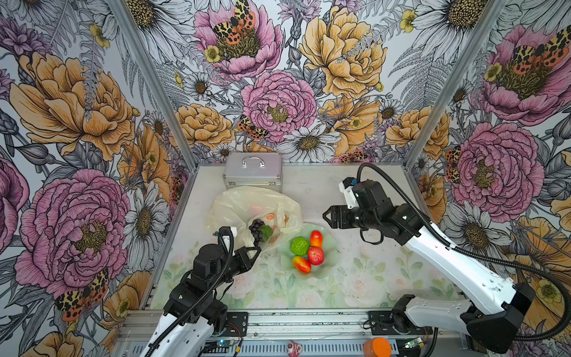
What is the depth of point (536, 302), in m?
0.626
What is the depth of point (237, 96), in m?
0.994
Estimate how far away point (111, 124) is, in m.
0.713
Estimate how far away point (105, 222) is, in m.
0.685
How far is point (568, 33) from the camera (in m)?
0.559
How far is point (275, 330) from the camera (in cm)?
74.3
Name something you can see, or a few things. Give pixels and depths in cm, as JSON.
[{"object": "green bumpy fruit", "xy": [299, 245], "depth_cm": 87.3}, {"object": "red strawberry", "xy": [316, 256], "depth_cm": 84.3}, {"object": "red white small object", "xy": [293, 349], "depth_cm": 66.8}, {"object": "yellow orange mango", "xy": [302, 264], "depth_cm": 83.9}, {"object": "orange round cap", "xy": [377, 346], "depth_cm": 62.4}, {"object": "green circuit board", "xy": [413, 342], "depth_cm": 72.3}]
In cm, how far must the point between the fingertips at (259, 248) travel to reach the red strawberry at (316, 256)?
22.9
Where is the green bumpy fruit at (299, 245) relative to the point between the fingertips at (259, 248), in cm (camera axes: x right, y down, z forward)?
13.4, 2.7, 13.3
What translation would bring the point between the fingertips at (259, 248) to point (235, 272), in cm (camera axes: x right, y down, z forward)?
-5.4, 3.9, -10.5
